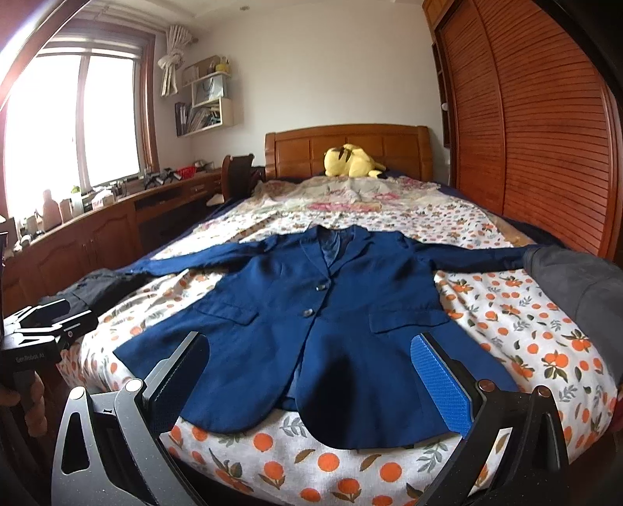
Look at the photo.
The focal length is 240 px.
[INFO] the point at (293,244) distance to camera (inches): 17.0
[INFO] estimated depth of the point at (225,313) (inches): 10.7
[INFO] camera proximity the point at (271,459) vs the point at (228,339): point at (271,459)
